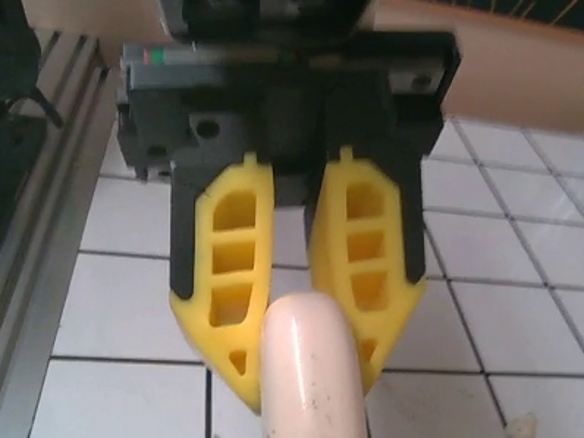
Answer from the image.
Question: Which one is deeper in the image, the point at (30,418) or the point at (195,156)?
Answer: point at (30,418)

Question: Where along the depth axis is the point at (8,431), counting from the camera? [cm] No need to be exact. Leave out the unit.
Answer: 32

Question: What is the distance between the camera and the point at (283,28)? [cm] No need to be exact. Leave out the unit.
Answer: 13

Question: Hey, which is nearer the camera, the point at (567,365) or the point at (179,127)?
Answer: point at (179,127)

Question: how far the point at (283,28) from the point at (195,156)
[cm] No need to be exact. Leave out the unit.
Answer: 4

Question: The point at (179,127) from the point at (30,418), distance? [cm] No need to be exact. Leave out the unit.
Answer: 24

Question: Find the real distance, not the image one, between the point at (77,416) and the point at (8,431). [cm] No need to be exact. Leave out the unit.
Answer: 4

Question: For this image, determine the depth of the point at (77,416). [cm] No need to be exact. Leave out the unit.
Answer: 33

